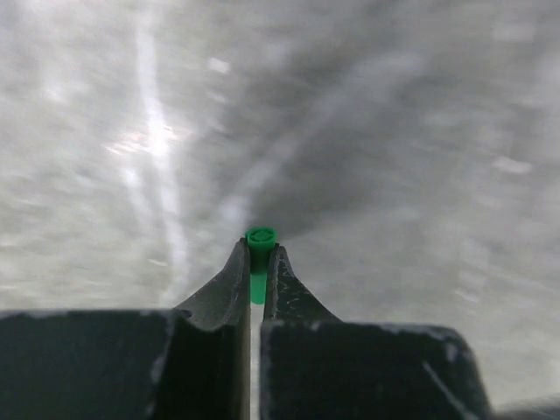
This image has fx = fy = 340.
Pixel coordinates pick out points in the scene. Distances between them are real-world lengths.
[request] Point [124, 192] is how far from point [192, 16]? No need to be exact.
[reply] Around 7 cm
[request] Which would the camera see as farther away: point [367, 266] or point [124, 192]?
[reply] Point [367, 266]
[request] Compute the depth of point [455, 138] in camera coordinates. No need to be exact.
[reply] Around 14 cm
